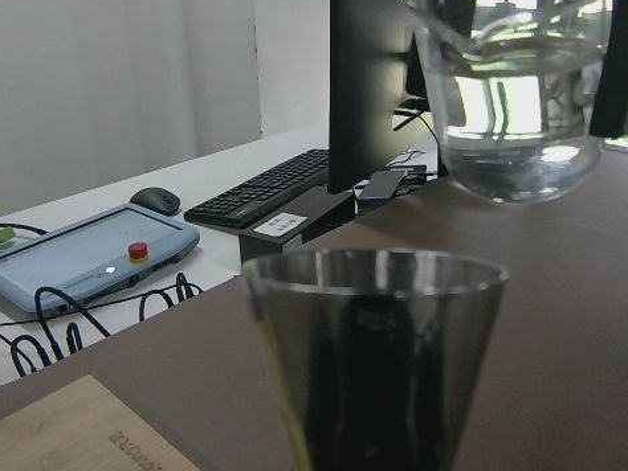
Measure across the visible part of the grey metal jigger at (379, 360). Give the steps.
Physical size ≈ 4.2 cm
Edge pixels: (269, 360), (480, 360)
Apparent size = 480 − 269 = 211 px
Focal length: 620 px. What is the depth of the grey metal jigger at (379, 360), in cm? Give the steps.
Depth = focal length × physical size / apparent size = 620 × 4.2 / 211 = 12.3 cm
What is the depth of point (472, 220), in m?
0.86
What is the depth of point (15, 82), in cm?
240.8
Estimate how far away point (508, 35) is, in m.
0.17
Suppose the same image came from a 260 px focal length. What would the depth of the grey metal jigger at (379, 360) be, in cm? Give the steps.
Depth = focal length × physical size / apparent size = 260 × 4.2 / 211 = 5.2 cm
